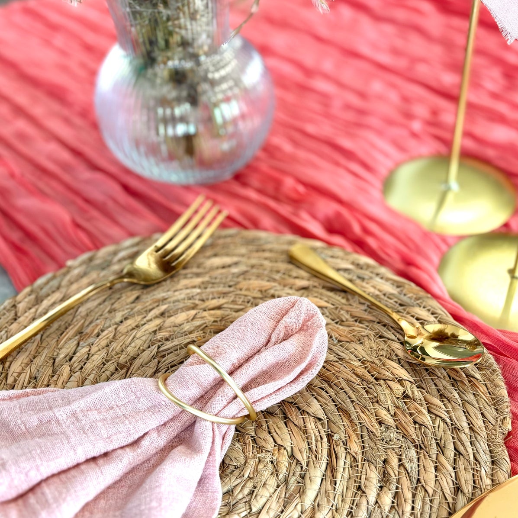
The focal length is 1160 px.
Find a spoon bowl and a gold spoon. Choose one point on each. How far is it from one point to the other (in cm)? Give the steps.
Spoon bowl: at (445, 345), depth ≈ 61.9 cm
Gold spoon: at (415, 336), depth ≈ 62.3 cm
Difference in the image plane ≈ 1.6 cm
Depth difference = 62.3 − 61.9 = 0.4 cm
Distance = √(difference in the image plane² + depth difference²) = √(1.6² + 0.4²) = 1.6 cm
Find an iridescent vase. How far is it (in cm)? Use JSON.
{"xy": [180, 75], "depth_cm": 71.2}
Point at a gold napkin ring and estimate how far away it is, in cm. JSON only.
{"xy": [205, 413], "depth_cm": 55.8}
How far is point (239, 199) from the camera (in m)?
0.760
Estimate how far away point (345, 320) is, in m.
0.642
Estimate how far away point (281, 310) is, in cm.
59.8
